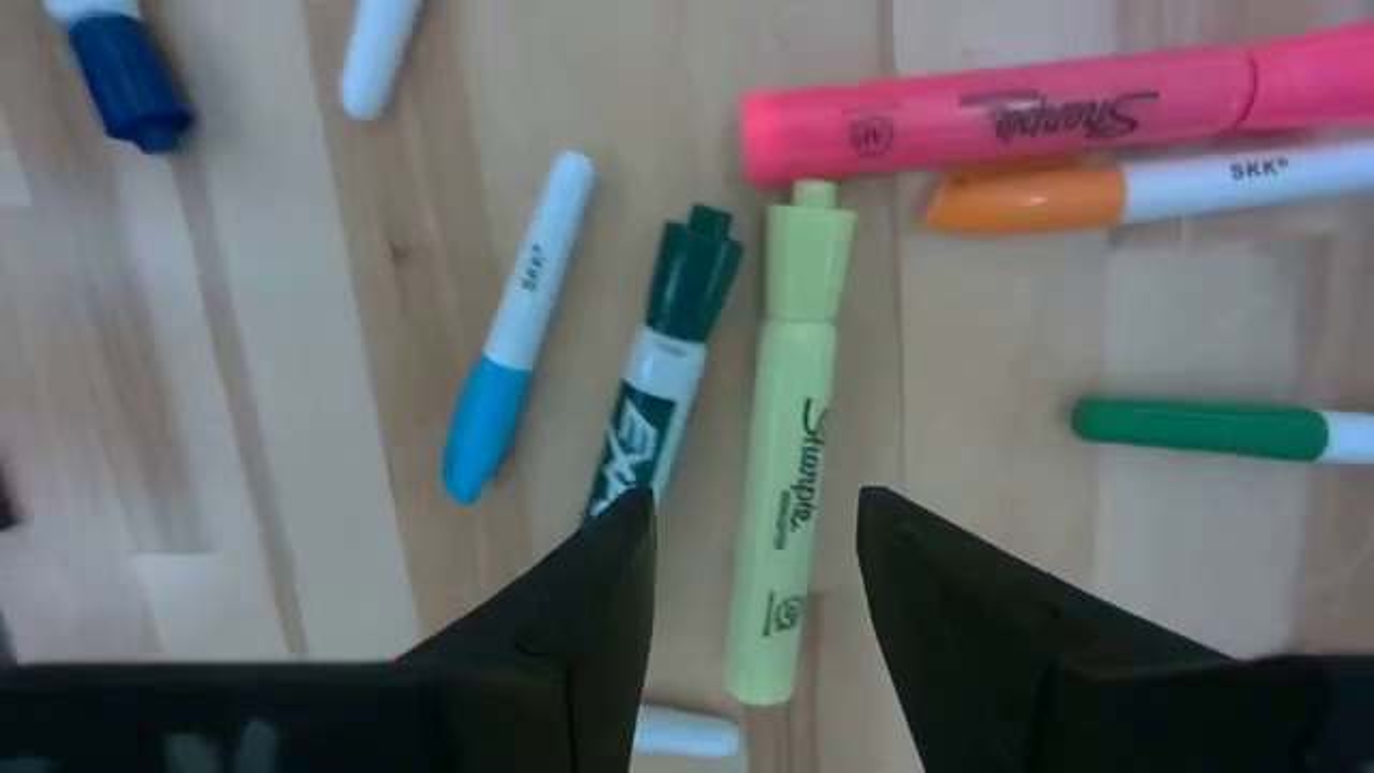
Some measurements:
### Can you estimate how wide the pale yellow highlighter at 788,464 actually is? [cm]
Around 1.7 centimeters across.

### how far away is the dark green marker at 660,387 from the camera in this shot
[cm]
Estimated at 15.4 centimeters.

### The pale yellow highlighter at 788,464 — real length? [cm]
It's about 12.2 centimeters long.

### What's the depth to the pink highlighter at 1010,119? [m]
Estimated at 0.133 meters.

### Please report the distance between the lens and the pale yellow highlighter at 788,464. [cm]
Estimated at 15.3 centimeters.

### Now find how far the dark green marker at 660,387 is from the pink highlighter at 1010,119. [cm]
About 8.8 centimeters.

